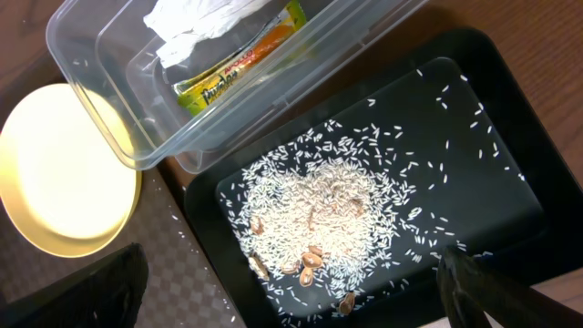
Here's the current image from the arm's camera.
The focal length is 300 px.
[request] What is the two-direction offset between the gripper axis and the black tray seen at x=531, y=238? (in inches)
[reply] Right: 7.6 inches; down: 3.2 inches.
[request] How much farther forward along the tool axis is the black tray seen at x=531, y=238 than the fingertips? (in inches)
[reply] 4.6 inches.
